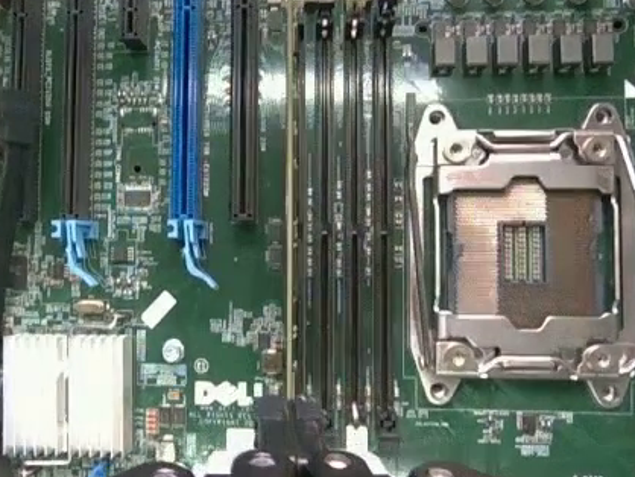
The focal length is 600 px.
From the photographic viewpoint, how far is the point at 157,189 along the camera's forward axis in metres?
0.213

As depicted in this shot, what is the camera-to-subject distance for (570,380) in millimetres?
212

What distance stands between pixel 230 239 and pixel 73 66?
84 millimetres

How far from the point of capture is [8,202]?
0.197 m

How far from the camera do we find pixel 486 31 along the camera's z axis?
21.5 centimetres

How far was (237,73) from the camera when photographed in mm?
211

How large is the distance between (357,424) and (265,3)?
0.497 ft

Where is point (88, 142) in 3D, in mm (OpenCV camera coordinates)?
(-84, -35, 212)

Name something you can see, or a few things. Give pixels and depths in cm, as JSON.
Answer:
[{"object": "empty processor socket", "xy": [526, 254], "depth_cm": 21.1}]

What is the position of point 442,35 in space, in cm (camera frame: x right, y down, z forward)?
(4.4, -7.1, 21.5)

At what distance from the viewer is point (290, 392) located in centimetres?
20.6

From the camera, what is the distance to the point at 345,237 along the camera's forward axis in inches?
8.29

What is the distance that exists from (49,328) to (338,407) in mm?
108

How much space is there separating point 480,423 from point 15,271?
17.4cm

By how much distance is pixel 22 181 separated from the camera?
20.0cm
